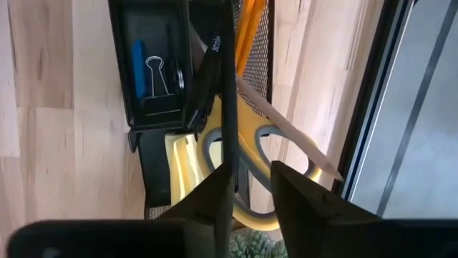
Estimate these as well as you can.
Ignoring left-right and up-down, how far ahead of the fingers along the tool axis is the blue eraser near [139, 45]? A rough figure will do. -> Something like 5in.
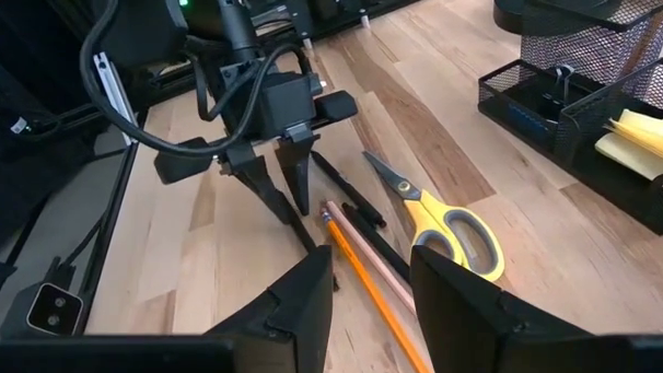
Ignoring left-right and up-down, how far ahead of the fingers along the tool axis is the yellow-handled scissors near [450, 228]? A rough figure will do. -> Something like 6in.
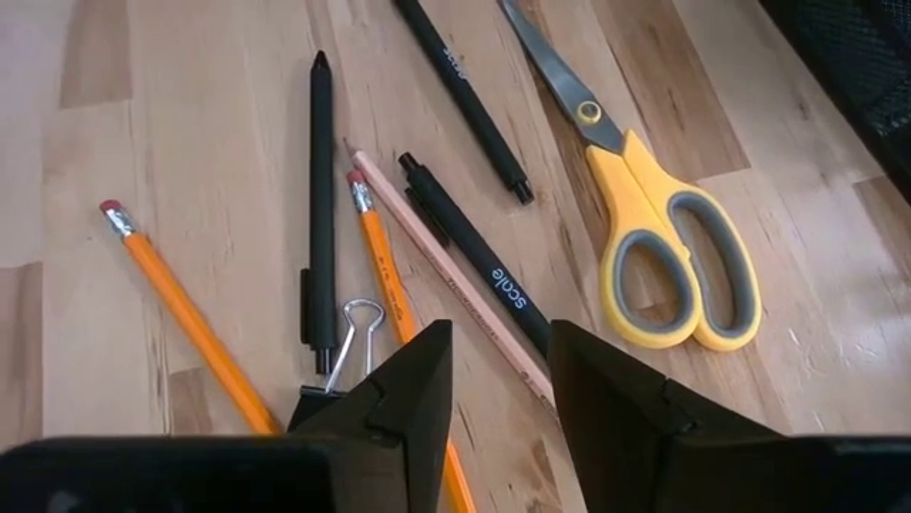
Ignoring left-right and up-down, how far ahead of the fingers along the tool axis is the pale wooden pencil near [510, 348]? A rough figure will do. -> Something like 2in.
